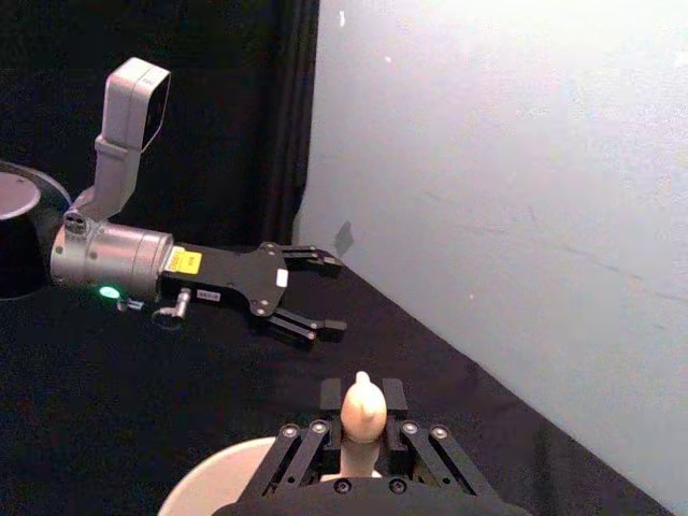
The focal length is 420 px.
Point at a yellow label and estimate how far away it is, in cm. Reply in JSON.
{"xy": [185, 262], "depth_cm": 33.7}
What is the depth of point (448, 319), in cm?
58.8
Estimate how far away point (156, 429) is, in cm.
35.1
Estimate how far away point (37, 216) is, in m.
0.300
